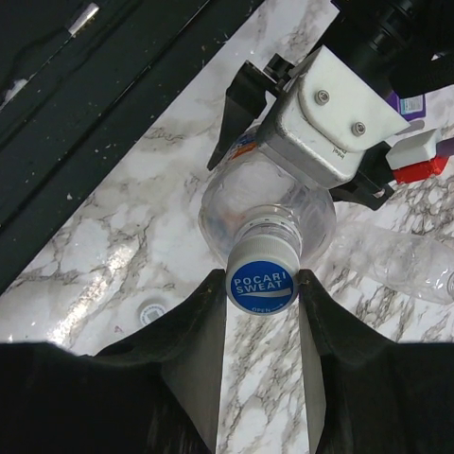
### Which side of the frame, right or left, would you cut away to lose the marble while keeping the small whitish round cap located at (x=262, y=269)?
left

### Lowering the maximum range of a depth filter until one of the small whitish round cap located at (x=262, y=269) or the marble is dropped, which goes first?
the marble

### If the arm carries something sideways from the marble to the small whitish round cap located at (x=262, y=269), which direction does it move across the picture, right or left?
right

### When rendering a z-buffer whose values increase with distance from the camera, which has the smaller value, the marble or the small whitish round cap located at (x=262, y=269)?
the small whitish round cap

